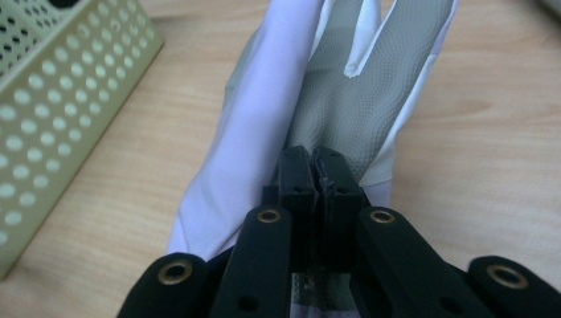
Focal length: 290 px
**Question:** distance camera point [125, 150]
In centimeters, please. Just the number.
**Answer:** 25.0

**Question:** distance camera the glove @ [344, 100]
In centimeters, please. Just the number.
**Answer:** 10.8

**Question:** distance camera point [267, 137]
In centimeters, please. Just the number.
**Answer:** 9.8

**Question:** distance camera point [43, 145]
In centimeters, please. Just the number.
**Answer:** 22.0

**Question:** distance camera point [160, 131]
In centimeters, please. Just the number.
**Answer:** 25.1

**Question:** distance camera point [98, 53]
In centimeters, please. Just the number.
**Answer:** 25.5

